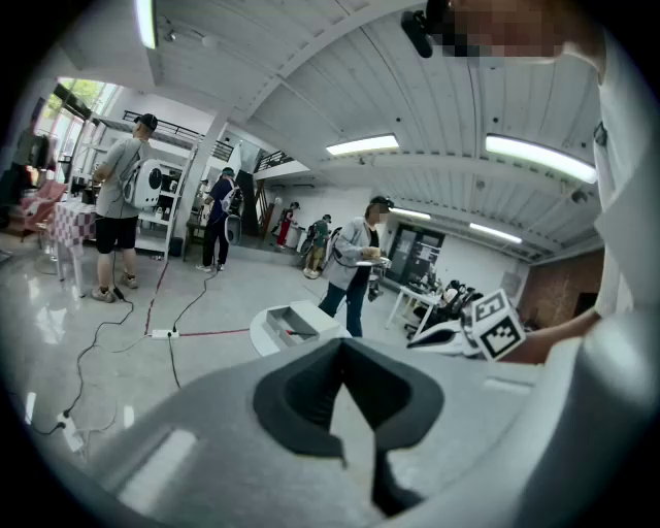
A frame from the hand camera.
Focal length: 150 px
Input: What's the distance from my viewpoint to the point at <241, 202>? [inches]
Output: 86.0 inches
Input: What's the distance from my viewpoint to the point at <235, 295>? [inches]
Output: 74.3 inches
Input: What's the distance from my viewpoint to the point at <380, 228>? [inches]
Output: 202.8 inches
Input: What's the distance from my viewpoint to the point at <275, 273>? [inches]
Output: 128.5 inches
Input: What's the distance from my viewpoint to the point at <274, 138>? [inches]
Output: 103.9 inches
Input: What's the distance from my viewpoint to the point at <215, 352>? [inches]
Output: 38.4 inches
